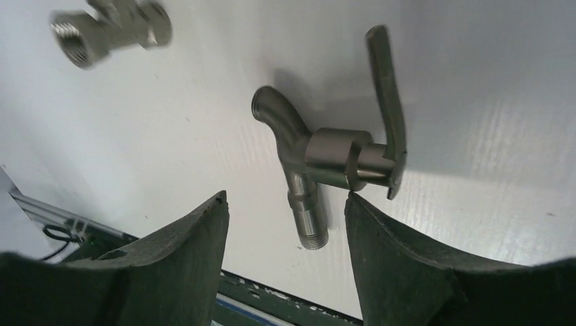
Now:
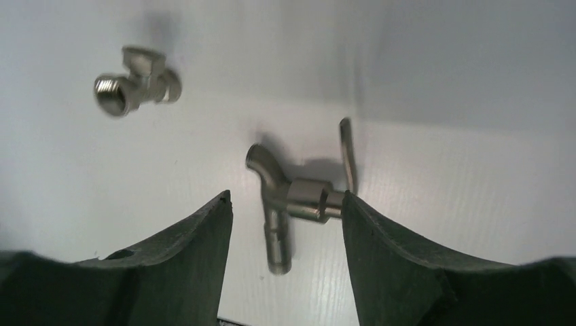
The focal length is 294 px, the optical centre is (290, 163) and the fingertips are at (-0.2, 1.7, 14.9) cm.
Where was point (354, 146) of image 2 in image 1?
[395, 73]
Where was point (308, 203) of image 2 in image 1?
[333, 166]
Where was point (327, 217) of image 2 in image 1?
[361, 182]
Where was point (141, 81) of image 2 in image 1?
[110, 19]
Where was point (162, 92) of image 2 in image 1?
[143, 31]
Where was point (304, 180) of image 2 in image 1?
[329, 132]
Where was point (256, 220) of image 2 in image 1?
[282, 184]
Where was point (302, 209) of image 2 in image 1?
[326, 174]
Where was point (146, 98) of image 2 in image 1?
[120, 41]
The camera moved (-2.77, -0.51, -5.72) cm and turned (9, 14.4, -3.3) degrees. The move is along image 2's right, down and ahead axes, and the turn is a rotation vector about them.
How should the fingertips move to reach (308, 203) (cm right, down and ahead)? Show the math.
In image 1: (333, 166)
Lens distortion: small
Without the rotation = (333, 166) rotated by (-9, -14.4, 3.3) degrees = (257, 213)
Disparity in x = 257 - 308 = -51 px
Pixels from centre = 257 - 290 = -33 px
Depth = (focal length * move right - pixels from centre * move ahead) / disparity = (294 * (-2.77) - (-33) * (-5.72)) / (-51) = (-814.38 - 188.76) / (-51) = -1003.14 / (-51) = 19.7 cm
Right of the camera = (x - centre x) * depth / focal length = (308 - 290) * 19.7 / 294 = 1.2 cm
Down from the camera = (y - centre y) * depth / focal length = (203 - 163) * 19.7 / 294 = 2.7 cm
Offset = (right, down, depth) - fingertips = (1.2, 2.7, 19.7) - (-0.2, 1.7, 14.9) = (1.4, 1.0, 4.8) cm
Would the fingertips close on that exact spot? no
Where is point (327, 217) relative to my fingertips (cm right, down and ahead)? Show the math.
In image 1: (361, 182)
Lens distortion: small
Without the rotation = (361, 182) rotated by (-9, -14.4, 3.3) degrees = (284, 230)
Disparity in x = 284 - 327 = -43 px
Pixels from centre = 284 - 290 = -6 px
Depth = (focal length * move right - pixels from centre * move ahead) / disparity = (294 * (-2.77) - (-6) * (-5.72)) / (-43) = (-814.38 - 34.32) / (-43) = -848.7 / (-43) = 19.7 cm
Right of the camera = (x - centre x) * depth / focal length = (327 - 290) * 19.7 / 294 = 2.5 cm
Down from the camera = (y - centre y) * depth / focal length = (217 - 163) * 19.7 / 294 = 3.6 cm
Offset = (right, down, depth) - fingertips = (2.5, 3.6, 19.7) - (-0.2, 1.7, 14.9) = (2.7, 1.9, 4.8) cm
Would the fingertips close on that exact spot? no
